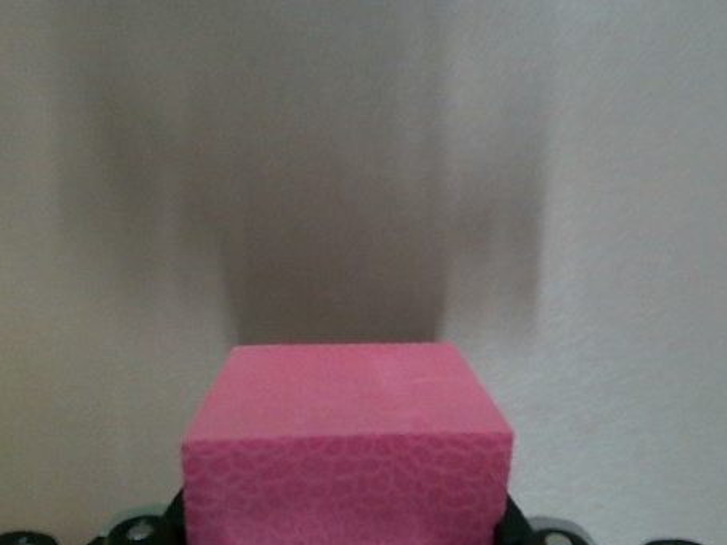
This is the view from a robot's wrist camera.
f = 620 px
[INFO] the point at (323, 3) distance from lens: 18.0 cm
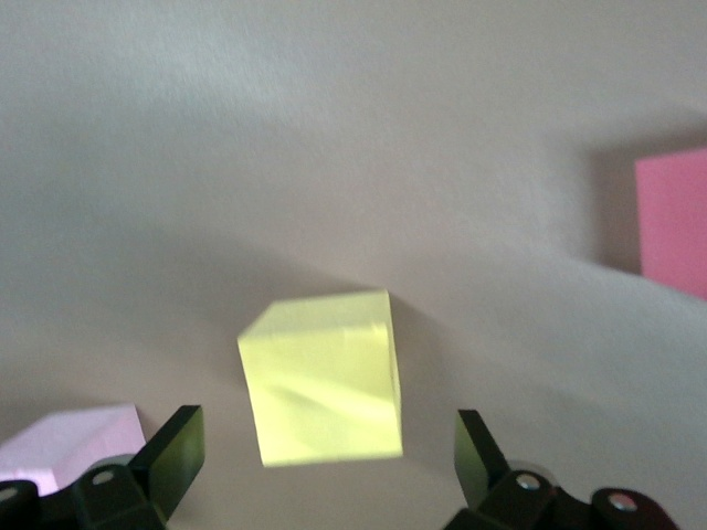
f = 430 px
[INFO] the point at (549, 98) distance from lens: 20.4 cm
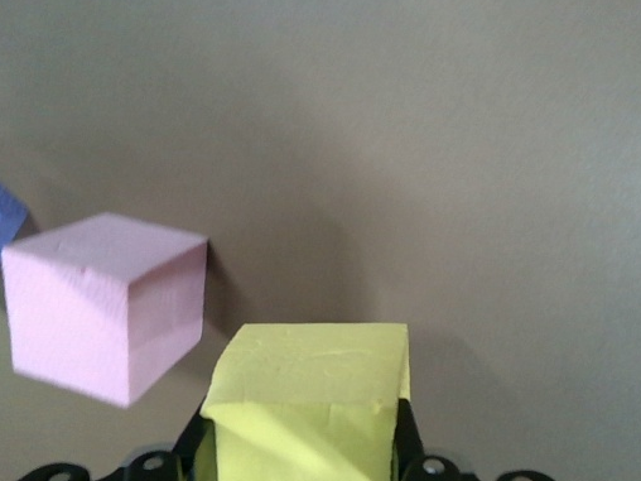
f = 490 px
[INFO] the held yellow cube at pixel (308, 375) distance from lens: 14.9 cm
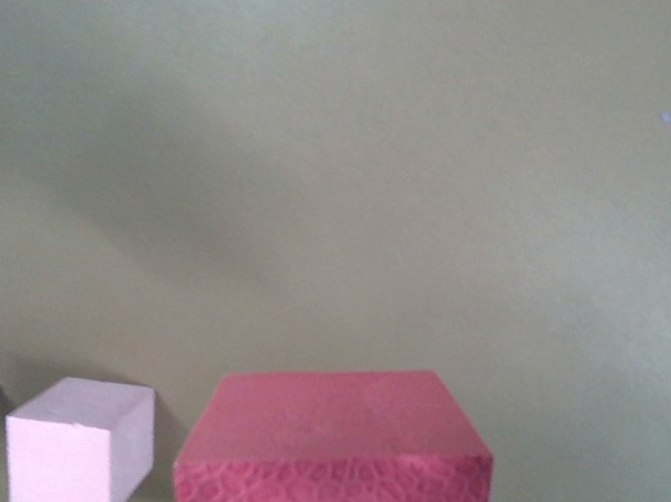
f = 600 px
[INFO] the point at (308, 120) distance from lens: 35.6 cm
